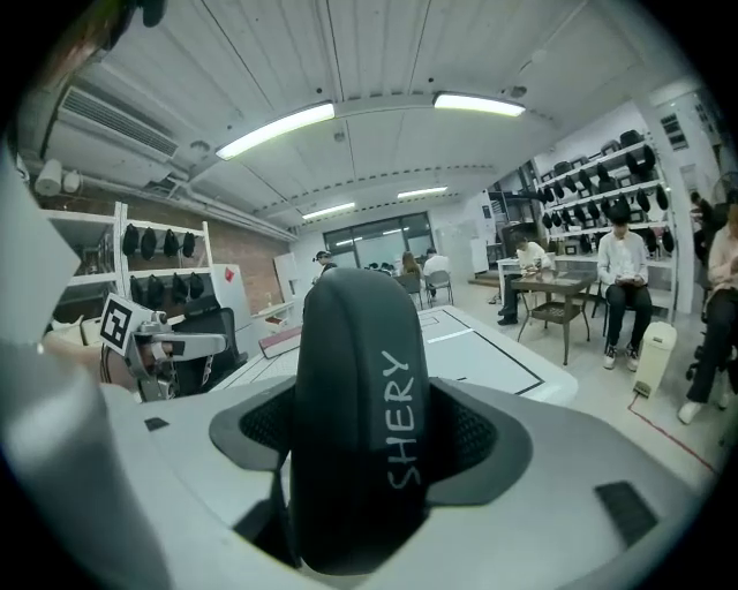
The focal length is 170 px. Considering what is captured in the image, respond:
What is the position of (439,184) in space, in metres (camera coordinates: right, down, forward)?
(1.725, -2.588, 3.672)

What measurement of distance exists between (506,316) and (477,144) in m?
2.963

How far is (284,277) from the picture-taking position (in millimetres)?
4068

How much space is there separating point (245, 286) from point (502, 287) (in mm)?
4458

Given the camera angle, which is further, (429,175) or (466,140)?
(429,175)

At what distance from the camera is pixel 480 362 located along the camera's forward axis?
30.6cm

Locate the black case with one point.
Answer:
[347, 345]

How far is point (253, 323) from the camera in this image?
83.26 inches

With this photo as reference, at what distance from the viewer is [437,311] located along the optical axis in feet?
2.194

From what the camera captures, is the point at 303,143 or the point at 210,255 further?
the point at 303,143

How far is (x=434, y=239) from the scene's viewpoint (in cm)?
470.2

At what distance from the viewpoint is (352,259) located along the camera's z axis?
4.735 metres

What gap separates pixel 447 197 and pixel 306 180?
3.908 metres

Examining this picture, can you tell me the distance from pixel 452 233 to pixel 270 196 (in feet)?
15.420

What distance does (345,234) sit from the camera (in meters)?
4.626

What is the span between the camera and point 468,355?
0.342 meters

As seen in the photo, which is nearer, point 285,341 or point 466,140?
point 285,341

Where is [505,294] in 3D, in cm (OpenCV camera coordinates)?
(169.6, 3.6, 183.7)
